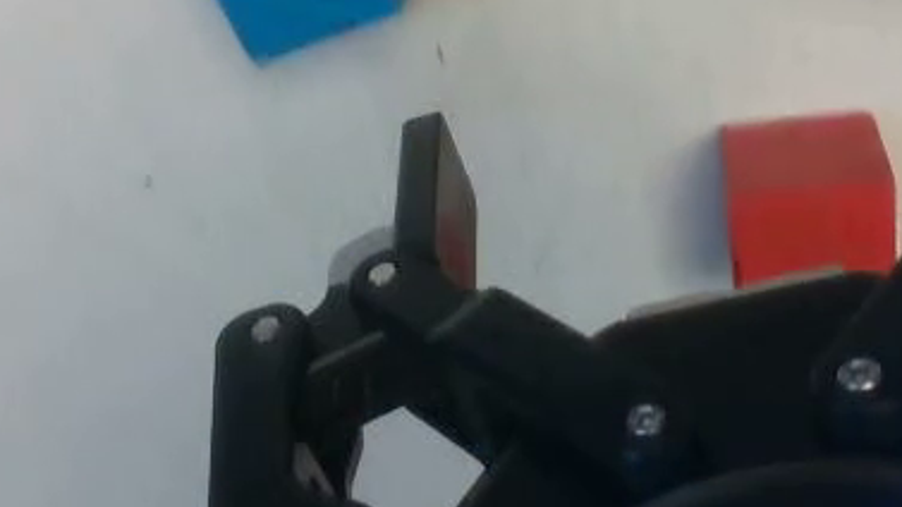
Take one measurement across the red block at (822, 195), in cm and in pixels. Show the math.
Real size ≈ 4.9 cm
Opposite edges: (725, 206), (894, 188)
Size in pixels = √((894 − 725)² + (206 − 188)²) = 170 px
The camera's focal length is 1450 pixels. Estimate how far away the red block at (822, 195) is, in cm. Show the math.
Depth = focal length × real size ÷ size in pixels = 1450 × 4.9 ÷ 170 = 41.8 cm
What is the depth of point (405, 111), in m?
0.479
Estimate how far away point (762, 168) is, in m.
0.444
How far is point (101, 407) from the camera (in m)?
0.552
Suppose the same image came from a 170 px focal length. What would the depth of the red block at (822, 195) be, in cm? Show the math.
Depth = focal length × real size ÷ size in pixels = 170 × 4.9 ÷ 170 = 4.9 cm
